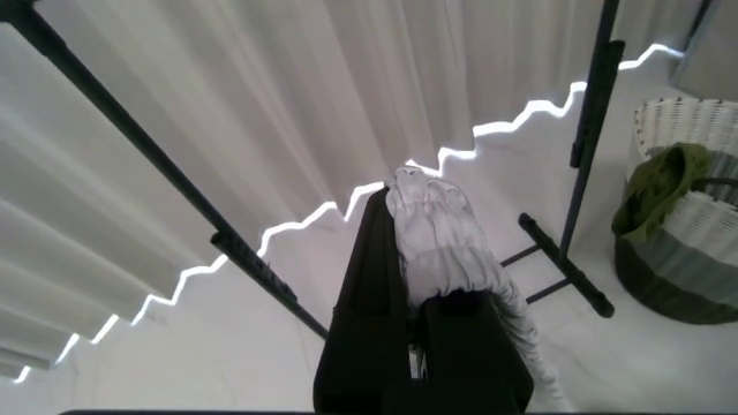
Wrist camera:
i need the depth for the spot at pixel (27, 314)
Close to 51.9 inches.

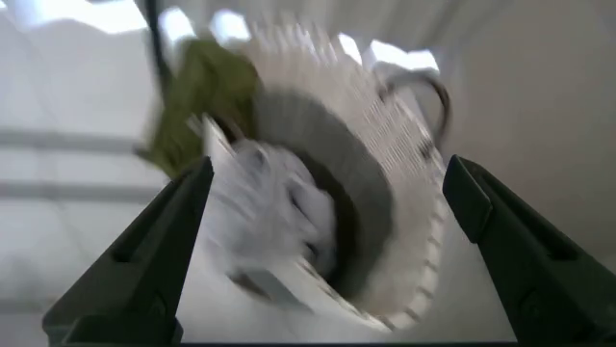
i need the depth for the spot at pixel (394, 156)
Close to 21.4 inches.

